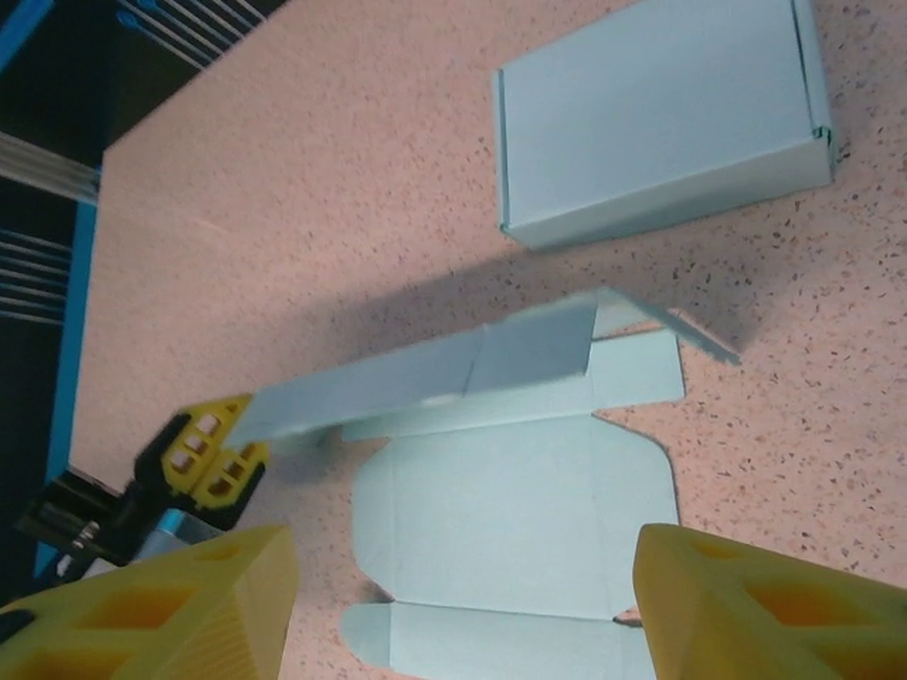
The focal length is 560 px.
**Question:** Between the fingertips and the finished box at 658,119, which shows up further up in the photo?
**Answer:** the finished box at 658,119

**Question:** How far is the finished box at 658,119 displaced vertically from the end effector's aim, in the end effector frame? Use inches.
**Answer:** up by 2 inches

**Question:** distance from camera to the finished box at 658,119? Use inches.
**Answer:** 10 inches

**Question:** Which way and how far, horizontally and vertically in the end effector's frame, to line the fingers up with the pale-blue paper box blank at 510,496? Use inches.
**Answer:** right by 1 inch, down by 6 inches

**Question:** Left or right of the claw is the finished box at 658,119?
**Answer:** right

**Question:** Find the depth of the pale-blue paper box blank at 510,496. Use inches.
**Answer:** 12 inches

